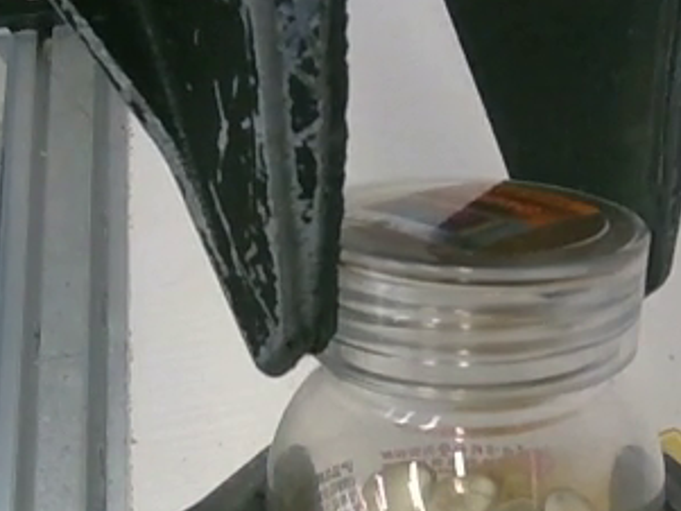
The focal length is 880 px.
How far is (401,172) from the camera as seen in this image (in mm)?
412

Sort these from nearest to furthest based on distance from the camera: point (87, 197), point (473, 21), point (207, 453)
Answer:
point (473, 21)
point (207, 453)
point (87, 197)

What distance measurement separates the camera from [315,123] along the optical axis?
0.088 m

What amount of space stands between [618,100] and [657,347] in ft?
0.912

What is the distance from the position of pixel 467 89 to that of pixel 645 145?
1.099ft

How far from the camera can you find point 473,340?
86 mm

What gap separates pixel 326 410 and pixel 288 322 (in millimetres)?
12

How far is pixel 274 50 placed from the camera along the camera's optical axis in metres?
0.086

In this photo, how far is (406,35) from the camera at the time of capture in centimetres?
44.9

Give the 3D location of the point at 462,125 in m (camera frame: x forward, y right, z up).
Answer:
(0.419, 0.058, 0.061)

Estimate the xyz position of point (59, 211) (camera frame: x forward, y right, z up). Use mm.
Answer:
(436, -128, 19)

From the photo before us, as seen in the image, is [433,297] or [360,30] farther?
[360,30]

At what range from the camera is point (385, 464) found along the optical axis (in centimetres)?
9.2

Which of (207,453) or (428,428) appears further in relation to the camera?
(207,453)

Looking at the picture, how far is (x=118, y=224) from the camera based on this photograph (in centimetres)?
42.6

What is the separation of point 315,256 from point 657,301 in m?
0.305

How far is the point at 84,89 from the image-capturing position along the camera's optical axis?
46.9 cm

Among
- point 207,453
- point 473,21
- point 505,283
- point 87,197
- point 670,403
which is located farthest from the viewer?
point 87,197

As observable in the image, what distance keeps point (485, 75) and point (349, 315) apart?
4.2 centimetres

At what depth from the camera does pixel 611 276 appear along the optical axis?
8.7 cm

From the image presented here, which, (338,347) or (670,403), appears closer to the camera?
(338,347)

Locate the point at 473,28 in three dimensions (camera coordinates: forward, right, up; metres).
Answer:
(0.115, 0.017, 0.029)

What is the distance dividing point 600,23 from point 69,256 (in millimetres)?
358
